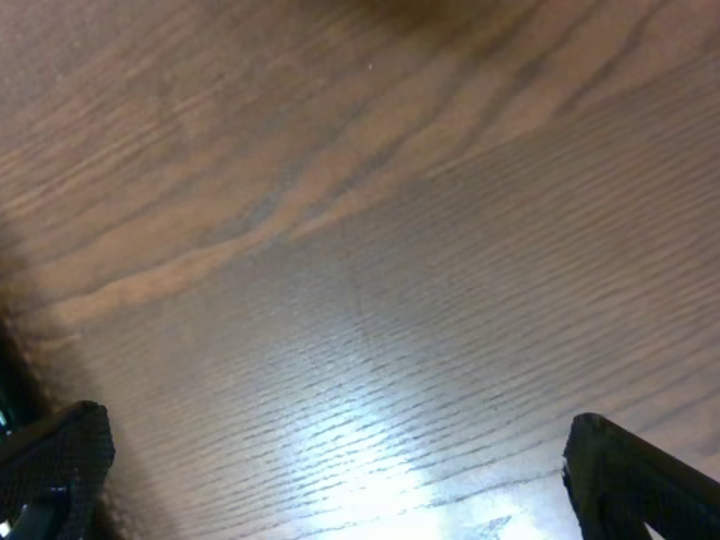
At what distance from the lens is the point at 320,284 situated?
25.6 centimetres

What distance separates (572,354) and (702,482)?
0.611ft

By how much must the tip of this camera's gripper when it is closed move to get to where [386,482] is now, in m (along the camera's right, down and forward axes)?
(0.019, 0.082, 0.173)

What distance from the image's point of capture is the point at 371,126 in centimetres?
24.1

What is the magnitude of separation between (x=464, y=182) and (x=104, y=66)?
0.200 meters

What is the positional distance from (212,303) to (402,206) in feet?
0.381

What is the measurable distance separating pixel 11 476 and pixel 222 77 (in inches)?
8.71

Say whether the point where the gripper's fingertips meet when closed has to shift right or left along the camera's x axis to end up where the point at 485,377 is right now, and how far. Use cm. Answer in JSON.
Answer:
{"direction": "right", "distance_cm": 6.9}

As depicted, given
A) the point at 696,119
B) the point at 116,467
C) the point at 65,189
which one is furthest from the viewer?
the point at 116,467

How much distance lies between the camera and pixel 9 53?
257 millimetres

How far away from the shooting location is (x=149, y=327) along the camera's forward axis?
0.271 meters

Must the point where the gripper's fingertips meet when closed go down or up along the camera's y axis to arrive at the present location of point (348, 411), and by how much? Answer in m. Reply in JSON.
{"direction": "down", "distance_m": 0.043}

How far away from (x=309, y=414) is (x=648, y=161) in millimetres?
210

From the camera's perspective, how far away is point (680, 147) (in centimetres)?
22.8

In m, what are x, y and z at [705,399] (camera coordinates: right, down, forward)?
(0.167, 0.063, 0.242)

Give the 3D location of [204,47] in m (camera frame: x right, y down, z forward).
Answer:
(-0.080, -0.115, 0.245)

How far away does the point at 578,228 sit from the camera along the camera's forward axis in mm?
238

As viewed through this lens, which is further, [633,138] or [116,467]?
[116,467]

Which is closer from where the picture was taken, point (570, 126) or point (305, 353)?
point (570, 126)

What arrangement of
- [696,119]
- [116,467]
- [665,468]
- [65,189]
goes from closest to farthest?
[665,468] < [696,119] < [65,189] < [116,467]

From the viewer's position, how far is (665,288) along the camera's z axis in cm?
23.7

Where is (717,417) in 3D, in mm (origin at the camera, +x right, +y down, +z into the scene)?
(173, 72, 243)

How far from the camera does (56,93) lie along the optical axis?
257mm

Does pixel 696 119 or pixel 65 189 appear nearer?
pixel 696 119

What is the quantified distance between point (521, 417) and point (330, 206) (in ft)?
0.480

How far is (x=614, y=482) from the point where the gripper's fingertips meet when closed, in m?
0.049

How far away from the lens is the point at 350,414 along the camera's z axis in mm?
265
